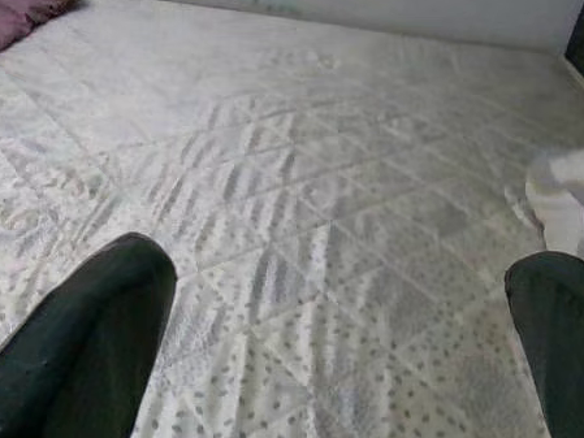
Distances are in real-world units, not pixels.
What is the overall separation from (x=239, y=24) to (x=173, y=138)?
583 millimetres

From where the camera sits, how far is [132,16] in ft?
4.08

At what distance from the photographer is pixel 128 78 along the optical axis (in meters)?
0.97

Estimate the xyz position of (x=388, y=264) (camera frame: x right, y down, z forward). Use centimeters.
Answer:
(11.4, 5.4, 62.5)

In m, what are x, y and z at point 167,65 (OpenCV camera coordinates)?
(-0.241, -0.296, 1.035)

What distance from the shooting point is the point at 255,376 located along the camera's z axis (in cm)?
47.6

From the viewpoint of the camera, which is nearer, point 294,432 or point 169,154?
point 294,432

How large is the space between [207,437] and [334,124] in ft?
1.99

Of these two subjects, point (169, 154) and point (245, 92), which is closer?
point (169, 154)

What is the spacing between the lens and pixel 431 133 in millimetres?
918

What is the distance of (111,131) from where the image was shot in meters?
0.81

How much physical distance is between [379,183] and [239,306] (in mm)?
320

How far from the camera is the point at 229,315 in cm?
53.3

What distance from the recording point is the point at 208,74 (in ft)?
3.35

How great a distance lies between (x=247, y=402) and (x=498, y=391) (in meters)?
0.24

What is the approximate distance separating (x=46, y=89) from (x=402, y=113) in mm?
621

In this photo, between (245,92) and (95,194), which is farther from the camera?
(245,92)

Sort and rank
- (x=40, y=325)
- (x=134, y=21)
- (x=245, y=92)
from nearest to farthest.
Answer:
(x=40, y=325) → (x=245, y=92) → (x=134, y=21)

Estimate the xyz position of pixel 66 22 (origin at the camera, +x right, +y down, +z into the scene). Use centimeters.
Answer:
(-49.0, -42.7, 117.0)

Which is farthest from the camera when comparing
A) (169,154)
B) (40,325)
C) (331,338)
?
(169,154)

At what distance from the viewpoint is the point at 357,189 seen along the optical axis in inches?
29.52

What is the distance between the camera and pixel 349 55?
1.18 metres
